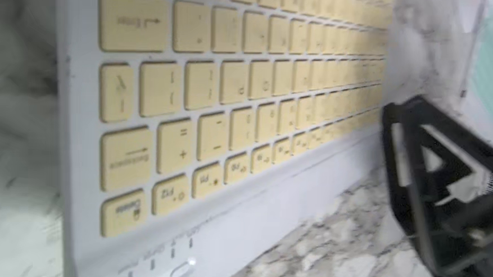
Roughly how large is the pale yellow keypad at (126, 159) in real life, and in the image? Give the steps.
Actual size ≈ 1.8 cm
Edge pixels: (100, 159), (152, 159)
Apparent size = 152 - 100 = 52 px
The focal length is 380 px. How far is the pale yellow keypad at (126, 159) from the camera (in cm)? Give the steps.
Depth = focal length · actual size / apparent size = 380 · 1.8 / 52 = 13.2 cm
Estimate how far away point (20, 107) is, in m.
0.11
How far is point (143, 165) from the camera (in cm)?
13.2
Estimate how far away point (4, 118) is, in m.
0.11
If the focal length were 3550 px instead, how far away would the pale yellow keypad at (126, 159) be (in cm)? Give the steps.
Depth = focal length · actual size / apparent size = 3550 · 1.8 / 52 = 122.9 cm
